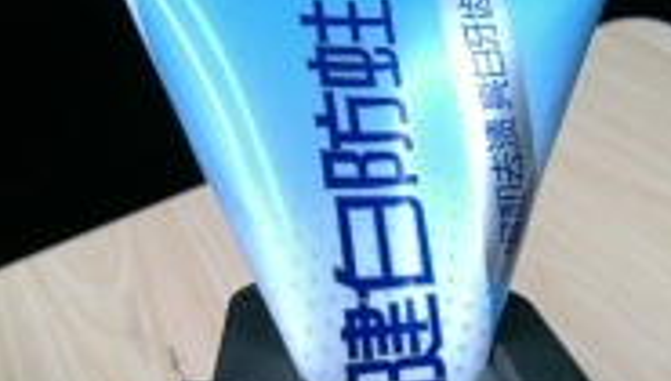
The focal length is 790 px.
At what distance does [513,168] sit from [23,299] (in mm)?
350

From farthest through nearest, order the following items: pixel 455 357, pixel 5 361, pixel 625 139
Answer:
pixel 625 139 > pixel 5 361 > pixel 455 357

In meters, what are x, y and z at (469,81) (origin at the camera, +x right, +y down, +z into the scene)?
(0.014, -0.011, 0.085)

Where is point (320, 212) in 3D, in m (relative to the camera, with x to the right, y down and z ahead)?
(-0.002, 0.002, 0.081)

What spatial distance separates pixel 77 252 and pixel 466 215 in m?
0.357

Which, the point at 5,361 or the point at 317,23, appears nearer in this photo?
the point at 317,23

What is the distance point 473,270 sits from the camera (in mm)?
82

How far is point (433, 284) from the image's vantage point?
81 mm

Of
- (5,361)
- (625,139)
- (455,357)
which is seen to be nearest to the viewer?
(455,357)

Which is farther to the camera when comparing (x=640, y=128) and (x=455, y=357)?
(x=640, y=128)

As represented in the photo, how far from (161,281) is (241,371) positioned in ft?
1.013

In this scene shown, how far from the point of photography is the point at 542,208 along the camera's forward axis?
0.370 metres

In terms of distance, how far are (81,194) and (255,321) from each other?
80.7 centimetres

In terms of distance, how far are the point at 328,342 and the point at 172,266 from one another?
1.032 ft

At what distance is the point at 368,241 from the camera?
8.1 centimetres

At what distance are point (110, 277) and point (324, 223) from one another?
1.069ft

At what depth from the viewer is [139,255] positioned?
0.394 m

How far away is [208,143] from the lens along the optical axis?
83mm

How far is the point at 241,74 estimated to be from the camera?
0.269ft

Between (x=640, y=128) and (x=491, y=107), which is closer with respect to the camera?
(x=491, y=107)

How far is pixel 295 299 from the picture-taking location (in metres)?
0.080

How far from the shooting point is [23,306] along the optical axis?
380 mm

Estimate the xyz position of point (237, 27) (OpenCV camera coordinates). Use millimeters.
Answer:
(-10, -16, 83)
